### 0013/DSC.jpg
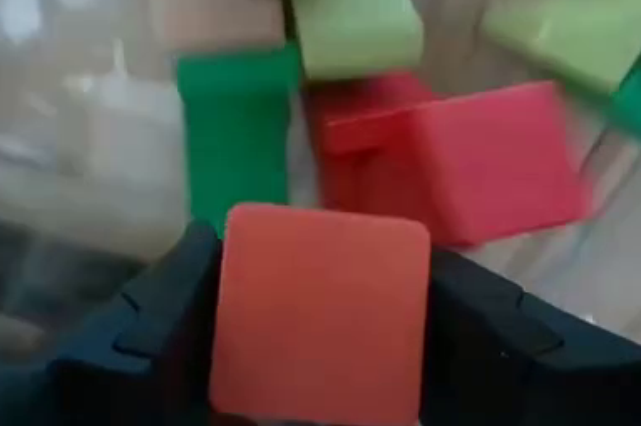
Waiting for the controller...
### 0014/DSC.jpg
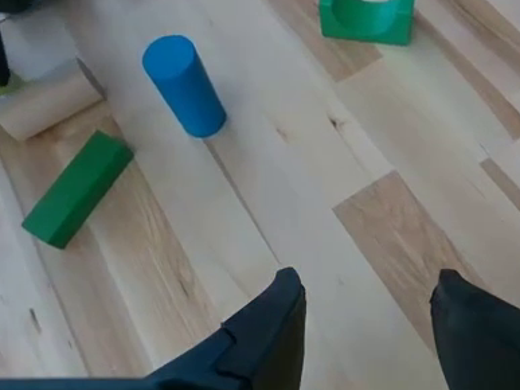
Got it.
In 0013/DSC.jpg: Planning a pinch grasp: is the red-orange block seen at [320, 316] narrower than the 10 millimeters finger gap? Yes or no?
no
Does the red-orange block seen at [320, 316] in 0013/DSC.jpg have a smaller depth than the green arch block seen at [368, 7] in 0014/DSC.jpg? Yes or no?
yes
